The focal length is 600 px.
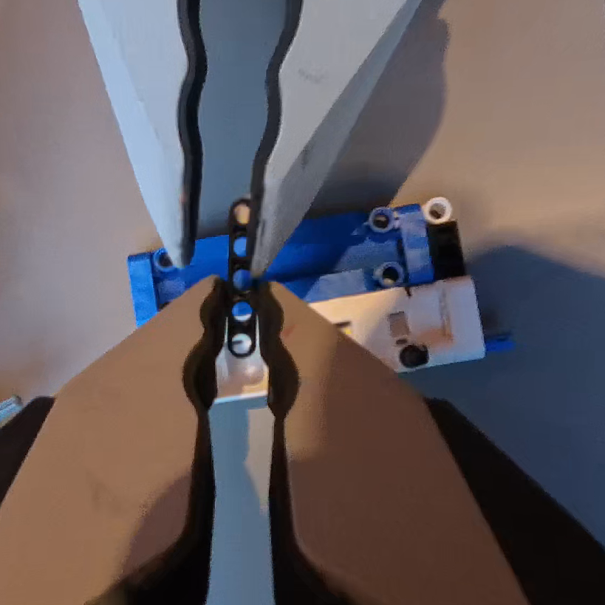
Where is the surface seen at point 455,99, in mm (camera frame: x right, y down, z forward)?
(46, -62, 196)

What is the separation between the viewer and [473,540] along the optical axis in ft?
0.240

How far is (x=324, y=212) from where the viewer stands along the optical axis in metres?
0.189

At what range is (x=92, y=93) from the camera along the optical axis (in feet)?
0.640

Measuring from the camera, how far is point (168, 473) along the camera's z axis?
7.9 cm

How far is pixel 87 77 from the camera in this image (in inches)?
7.72

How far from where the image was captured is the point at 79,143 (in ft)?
0.630

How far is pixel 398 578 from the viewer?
0.068m

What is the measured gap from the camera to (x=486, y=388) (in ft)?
0.592

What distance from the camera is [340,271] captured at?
177 mm
